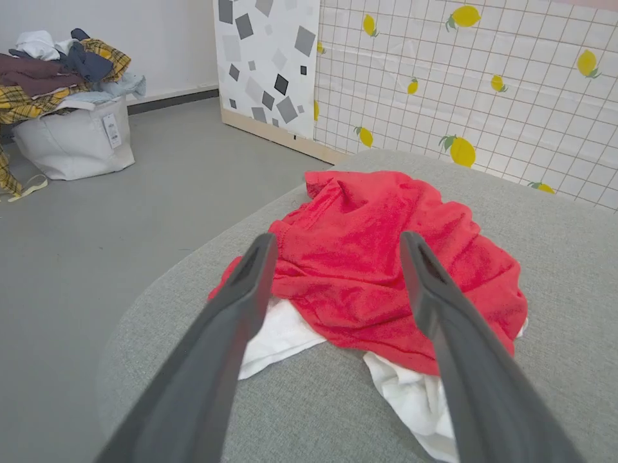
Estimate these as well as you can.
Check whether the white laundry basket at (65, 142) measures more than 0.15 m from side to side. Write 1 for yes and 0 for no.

1

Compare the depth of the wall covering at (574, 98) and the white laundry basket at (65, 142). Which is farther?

The white laundry basket.

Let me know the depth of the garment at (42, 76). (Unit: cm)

88.7 cm.

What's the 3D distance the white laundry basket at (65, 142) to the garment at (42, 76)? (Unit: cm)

20.9 cm.

